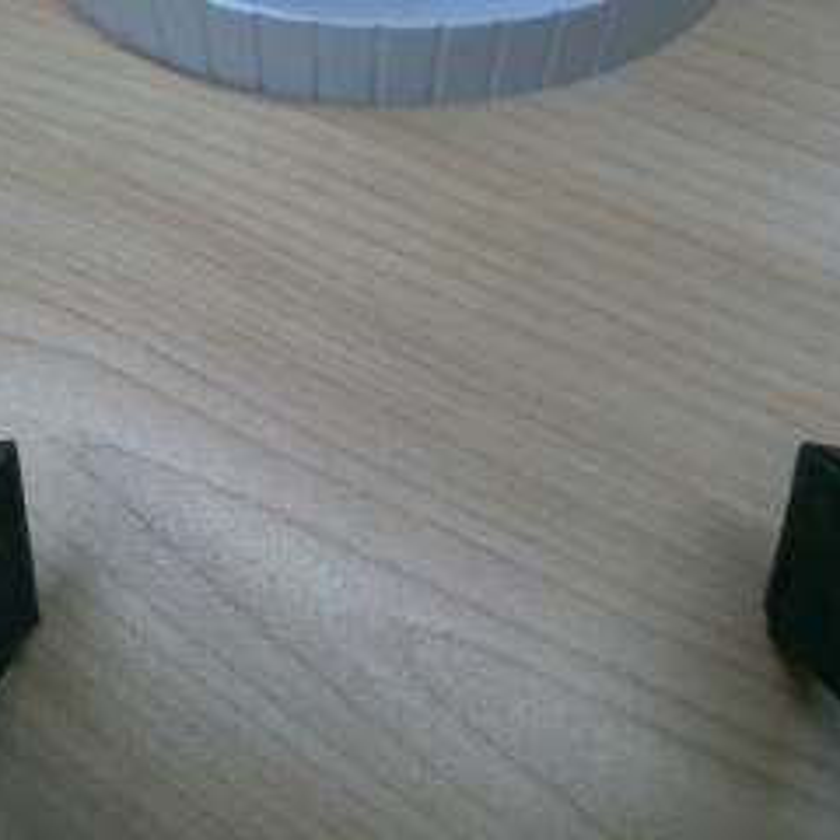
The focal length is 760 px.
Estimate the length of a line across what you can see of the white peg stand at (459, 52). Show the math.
Physical size ≈ 9.4 cm
Edges: (138, 52), (652, 52)
Size in pixels = 652 − 138 = 514 px
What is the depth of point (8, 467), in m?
0.080
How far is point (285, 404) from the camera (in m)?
0.107
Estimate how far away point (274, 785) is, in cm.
8.5
